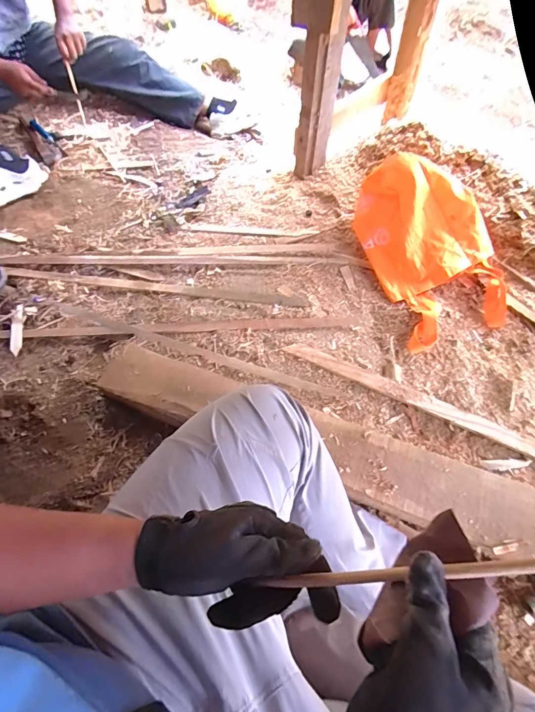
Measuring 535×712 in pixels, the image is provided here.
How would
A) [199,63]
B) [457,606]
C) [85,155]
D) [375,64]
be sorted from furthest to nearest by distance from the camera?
1. [375,64]
2. [199,63]
3. [85,155]
4. [457,606]

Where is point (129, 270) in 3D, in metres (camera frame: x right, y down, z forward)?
(-0.363, -0.225, 1.036)

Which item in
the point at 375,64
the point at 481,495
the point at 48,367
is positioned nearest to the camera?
the point at 481,495

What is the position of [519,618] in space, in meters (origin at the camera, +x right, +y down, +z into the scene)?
(0.381, 0.397, 0.597)

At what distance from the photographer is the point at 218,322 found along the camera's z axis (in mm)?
935

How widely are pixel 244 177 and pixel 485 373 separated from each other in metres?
0.915

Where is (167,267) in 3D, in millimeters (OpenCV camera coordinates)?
(-264, -234, 1041)

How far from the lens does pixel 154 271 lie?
1.035 meters

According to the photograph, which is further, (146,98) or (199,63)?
(199,63)

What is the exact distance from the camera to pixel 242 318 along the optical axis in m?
0.944

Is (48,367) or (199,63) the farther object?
(199,63)

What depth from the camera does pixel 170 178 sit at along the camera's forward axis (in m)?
1.244

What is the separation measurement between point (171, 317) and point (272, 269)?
0.957ft

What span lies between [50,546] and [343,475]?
469 millimetres

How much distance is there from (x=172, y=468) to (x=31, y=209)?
3.539ft

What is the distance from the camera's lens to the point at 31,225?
3.722 feet

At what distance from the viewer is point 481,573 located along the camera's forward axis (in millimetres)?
275

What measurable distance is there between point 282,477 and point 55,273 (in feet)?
2.727

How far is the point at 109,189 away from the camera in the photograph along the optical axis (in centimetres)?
122.2

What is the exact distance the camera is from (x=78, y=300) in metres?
0.987

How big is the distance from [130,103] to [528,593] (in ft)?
5.878

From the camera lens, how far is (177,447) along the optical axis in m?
0.535

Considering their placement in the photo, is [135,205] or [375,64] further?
[375,64]
